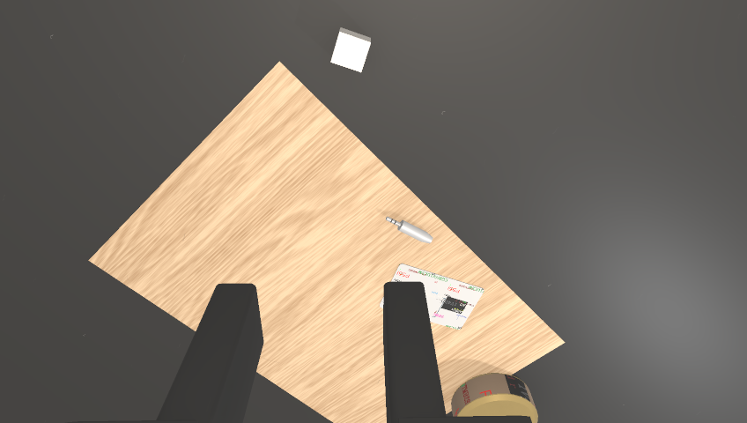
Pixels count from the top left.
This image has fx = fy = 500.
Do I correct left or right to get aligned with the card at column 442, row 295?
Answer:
From what I can see, right.
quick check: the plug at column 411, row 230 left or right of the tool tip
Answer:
Right, that's it.
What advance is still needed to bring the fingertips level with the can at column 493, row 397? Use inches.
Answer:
Close to 10.5in.
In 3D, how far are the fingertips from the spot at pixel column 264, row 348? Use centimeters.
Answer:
Distance is 42.2cm.
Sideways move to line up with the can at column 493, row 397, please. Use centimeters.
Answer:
Approximately 13.2cm right.
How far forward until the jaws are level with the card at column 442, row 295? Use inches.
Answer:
11.6in from the fingertips.
